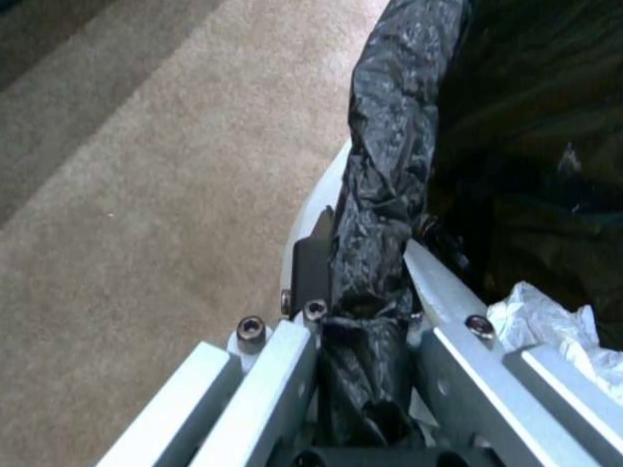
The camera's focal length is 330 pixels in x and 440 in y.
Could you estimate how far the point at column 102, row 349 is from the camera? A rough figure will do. 39cm.
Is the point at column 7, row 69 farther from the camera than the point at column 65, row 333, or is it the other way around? The point at column 7, row 69.
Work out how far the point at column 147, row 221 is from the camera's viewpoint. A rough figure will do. 45cm.
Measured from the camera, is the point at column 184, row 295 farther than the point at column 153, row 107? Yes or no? No.
